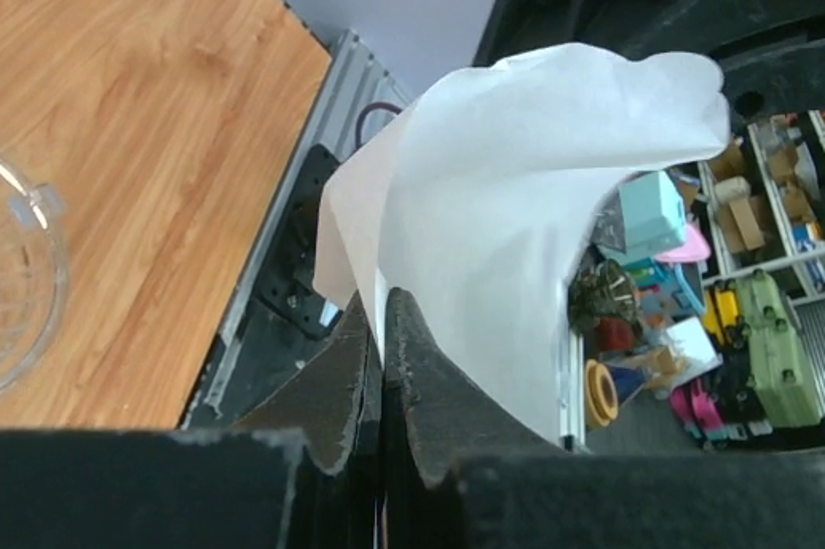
Q: Which direction and how far sideways to align the fingertips with the paper at 463,200? I need it in m. No need to be exact.
A: right: 0.02 meters
Q: find the forward offset of the paper at 463,200 from the fingertips along the gripper's axis
I need it in m. No need to be exact.
A: about 0.02 meters
